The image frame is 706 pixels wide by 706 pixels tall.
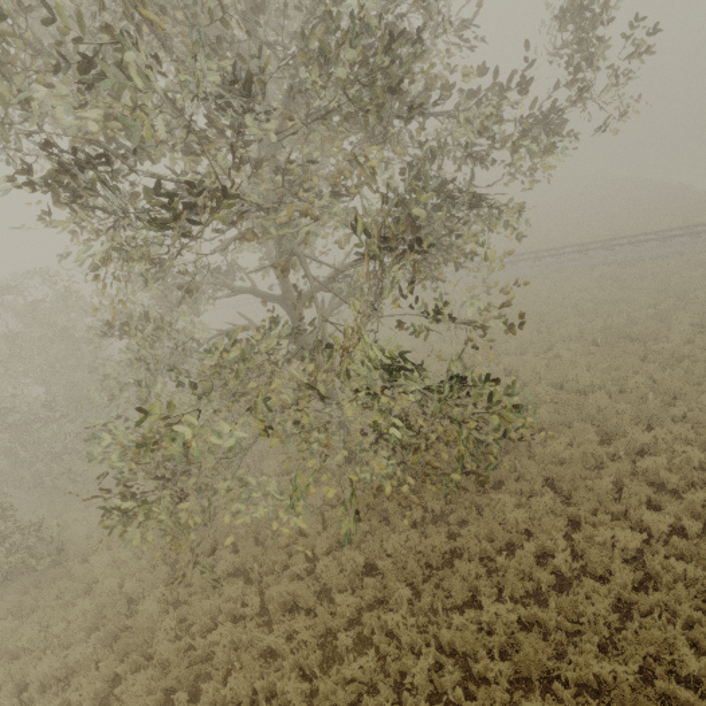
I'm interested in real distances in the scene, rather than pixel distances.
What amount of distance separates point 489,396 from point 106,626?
964 centimetres

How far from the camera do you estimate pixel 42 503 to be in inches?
593

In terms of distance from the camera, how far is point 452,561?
9.12 metres

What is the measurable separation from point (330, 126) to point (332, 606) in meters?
8.52

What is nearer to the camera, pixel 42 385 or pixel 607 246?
pixel 42 385

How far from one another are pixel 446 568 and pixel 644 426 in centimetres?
623

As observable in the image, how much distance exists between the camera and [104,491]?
7.52 meters

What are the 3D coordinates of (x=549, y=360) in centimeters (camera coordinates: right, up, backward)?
(695, -32, -1568)

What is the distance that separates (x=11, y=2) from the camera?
13.5 ft

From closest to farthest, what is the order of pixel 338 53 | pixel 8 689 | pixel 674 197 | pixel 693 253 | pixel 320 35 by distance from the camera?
pixel 320 35
pixel 338 53
pixel 8 689
pixel 693 253
pixel 674 197

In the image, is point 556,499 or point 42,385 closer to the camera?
point 556,499

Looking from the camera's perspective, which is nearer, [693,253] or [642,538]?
[642,538]

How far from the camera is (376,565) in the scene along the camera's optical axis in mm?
9433

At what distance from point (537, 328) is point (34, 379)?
68.6 ft

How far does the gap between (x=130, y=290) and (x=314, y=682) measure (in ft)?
28.8

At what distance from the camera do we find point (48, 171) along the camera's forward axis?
437cm

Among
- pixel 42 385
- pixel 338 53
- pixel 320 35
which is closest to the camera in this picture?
pixel 320 35

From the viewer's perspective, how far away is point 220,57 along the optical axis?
551 centimetres

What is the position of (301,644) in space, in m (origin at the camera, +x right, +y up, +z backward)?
(-0.99, -5.53, -7.78)

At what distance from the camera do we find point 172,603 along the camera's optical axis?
969 cm

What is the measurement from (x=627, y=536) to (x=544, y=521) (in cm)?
141

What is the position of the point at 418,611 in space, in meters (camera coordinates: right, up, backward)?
(1.25, -5.04, -8.14)

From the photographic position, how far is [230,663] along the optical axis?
26.3 ft
